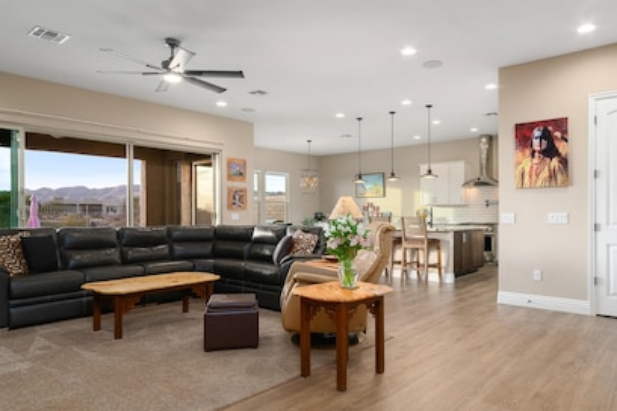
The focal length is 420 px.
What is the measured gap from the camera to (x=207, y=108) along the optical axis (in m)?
7.63

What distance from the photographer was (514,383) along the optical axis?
8.93ft

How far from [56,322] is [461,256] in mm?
6130

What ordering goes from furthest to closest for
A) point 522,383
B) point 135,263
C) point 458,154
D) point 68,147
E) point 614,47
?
point 458,154, point 68,147, point 135,263, point 614,47, point 522,383

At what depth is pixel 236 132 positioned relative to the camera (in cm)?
849

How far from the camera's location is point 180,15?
4.14 m

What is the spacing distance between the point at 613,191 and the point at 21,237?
6.64 metres

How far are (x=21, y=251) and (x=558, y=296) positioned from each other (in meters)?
6.18

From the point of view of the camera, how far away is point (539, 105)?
15.8 ft

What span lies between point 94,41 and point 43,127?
2.14 m

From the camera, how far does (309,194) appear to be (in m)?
13.0

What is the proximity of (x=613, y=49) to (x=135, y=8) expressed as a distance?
4950 millimetres

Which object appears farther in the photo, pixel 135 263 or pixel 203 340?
pixel 135 263

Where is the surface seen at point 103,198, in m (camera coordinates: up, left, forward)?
(0.10, 3.32, 7.20)

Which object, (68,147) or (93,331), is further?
(68,147)

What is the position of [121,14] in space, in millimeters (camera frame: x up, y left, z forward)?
(1790, 1722, 4130)

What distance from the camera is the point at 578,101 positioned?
453cm

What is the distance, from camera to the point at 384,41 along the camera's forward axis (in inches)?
177

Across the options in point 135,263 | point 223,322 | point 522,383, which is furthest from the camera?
point 135,263

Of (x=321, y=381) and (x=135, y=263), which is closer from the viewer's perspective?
(x=321, y=381)

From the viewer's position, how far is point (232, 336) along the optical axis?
359 cm

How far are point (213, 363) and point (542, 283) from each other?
3.87 m

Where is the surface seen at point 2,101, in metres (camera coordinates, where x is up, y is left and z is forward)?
(1.35, 3.97, 5.90)
